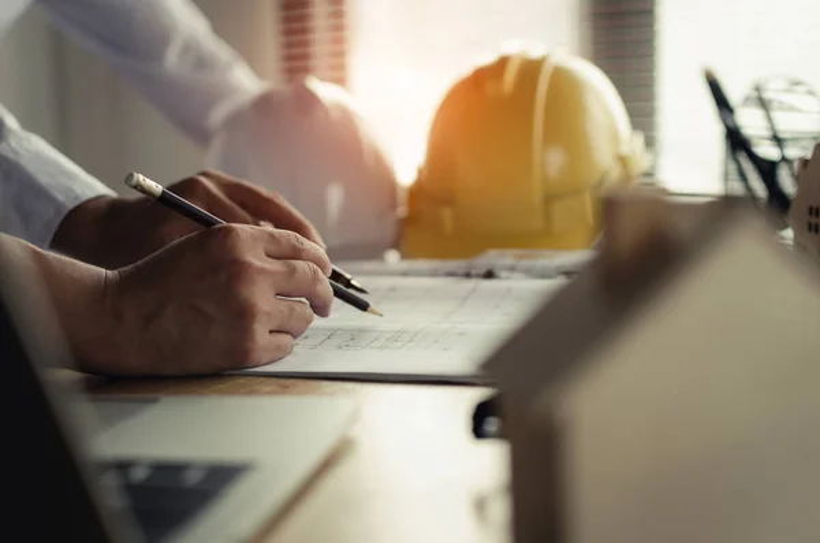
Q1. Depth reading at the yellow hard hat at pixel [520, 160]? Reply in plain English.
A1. Measured from the camera, the yellow hard hat at pixel [520, 160] is 1.2 m away.

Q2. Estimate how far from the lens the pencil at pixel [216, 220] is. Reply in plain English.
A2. Measured from the camera, the pencil at pixel [216, 220] is 0.9 m away.

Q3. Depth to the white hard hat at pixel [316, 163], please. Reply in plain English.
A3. The camera depth at the white hard hat at pixel [316, 163] is 1.3 m.

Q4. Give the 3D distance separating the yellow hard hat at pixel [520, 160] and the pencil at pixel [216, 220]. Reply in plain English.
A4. Measured in 3D, the distance from the yellow hard hat at pixel [520, 160] to the pencil at pixel [216, 220] is 0.4 m.

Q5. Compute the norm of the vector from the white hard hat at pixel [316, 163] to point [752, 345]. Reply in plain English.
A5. Straight-line distance, the white hard hat at pixel [316, 163] to point [752, 345]: 0.8 m.

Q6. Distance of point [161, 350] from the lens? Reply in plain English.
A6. Point [161, 350] has a depth from the camera of 0.8 m.

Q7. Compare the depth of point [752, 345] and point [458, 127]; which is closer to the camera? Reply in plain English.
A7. Between point [752, 345] and point [458, 127], the one closer to the camera is point [752, 345].

